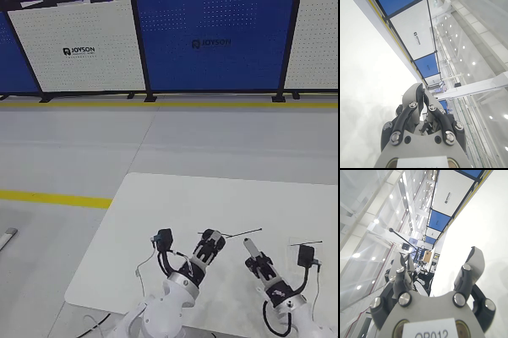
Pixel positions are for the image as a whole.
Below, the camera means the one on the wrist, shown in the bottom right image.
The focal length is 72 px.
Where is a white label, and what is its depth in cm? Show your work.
Location: (431, 328)
Opposite edges: (403, 327), (456, 327)
Size in the image = 456 − 403 = 53 px
Actual size ≈ 3.1 cm
Depth = focal length × actual size / size in the image = 72 × 3.1 / 53 = 4.2 cm
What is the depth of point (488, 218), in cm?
21.9
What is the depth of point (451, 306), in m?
0.053
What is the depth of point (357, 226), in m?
3.028
